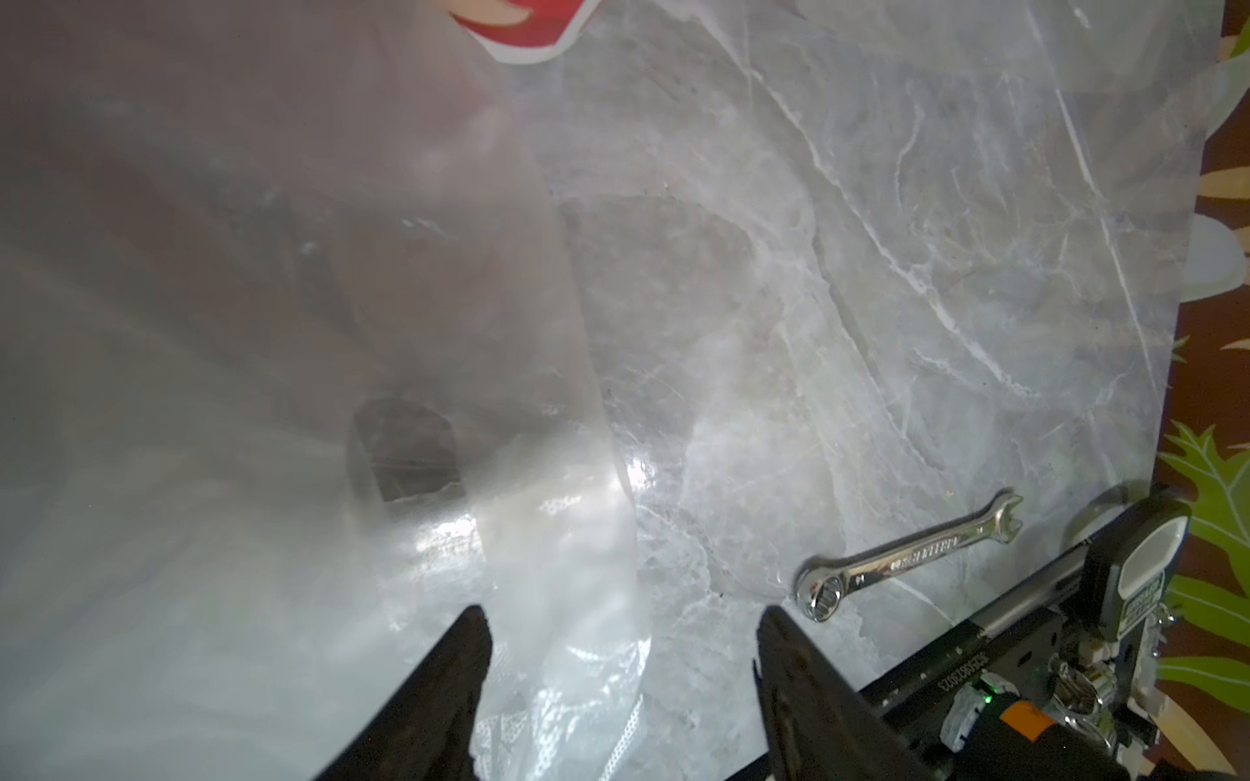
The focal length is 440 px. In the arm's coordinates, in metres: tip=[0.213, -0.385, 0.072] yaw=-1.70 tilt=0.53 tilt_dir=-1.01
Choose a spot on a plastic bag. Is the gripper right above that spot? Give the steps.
Plastic bag: at (284, 264)
Spot straight below the gripper: (549, 521)
Gap right in the picture: about -0.066 m
Gap up in the picture: about 0.077 m
Picture right, in the arm's axes = (cos(yaw), sin(yaw)) = (cos(-1.70), sin(-1.70)) = (-0.129, -0.992)
Picture up, in the arm's axes = (-sin(yaw), cos(yaw)) = (0.992, -0.129)
Move = gap right * picture right + gap up * picture up = -0.066 * (-0.129, -0.992) + 0.077 * (0.992, -0.129) = (0.085, 0.056) m
Target = tip + move = (0.213, -0.385) + (0.085, 0.056) = (0.298, -0.329) m
Length of the move = sqrt(0.085^2 + 0.056^2) = 0.102 m
Lined up (within 0.02 m)? 0.102 >= 0.02, so no
